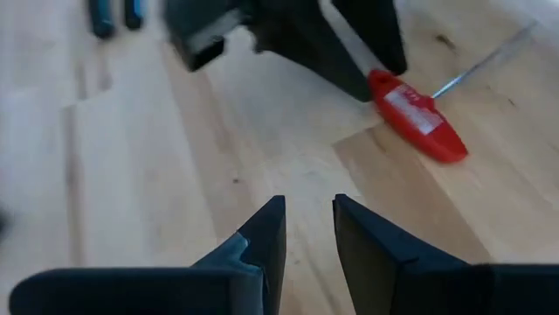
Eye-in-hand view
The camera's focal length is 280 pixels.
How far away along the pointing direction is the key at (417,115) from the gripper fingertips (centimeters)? 7.1
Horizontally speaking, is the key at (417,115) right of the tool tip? yes
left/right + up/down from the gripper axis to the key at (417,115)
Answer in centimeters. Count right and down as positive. 6.9, -2.1
